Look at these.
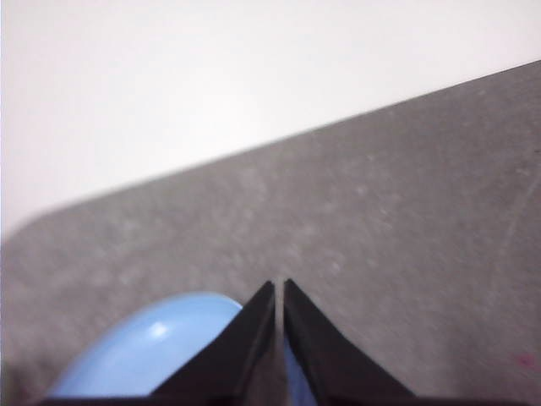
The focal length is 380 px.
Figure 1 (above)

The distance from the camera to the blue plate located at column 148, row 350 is 355 mm.
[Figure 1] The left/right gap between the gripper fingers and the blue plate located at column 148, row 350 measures 120 mm to the left.
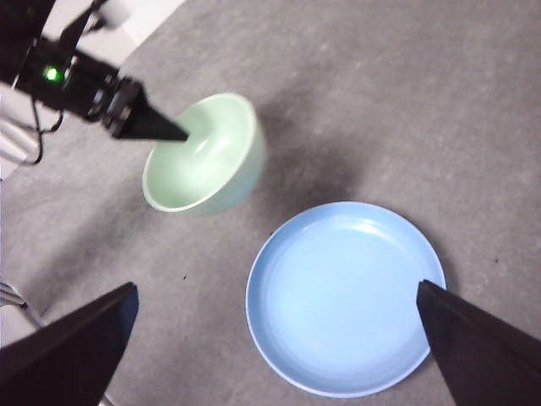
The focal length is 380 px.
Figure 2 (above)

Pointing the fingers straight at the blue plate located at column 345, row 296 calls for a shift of 72 mm to the right and 164 mm down.
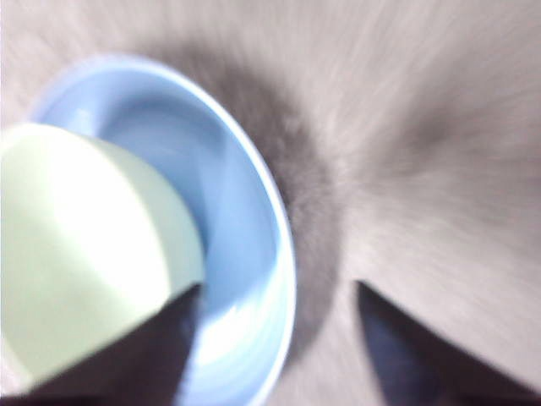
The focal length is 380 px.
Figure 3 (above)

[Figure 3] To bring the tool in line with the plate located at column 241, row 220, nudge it left.
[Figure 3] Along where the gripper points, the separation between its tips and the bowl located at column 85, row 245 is 68 mm.
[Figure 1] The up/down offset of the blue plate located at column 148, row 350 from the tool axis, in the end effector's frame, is 185 mm down.
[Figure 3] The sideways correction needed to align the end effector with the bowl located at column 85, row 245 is 97 mm to the left.
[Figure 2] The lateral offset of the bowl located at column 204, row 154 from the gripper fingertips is 83 mm to the left.
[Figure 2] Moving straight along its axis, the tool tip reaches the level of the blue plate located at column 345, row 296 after 231 mm.
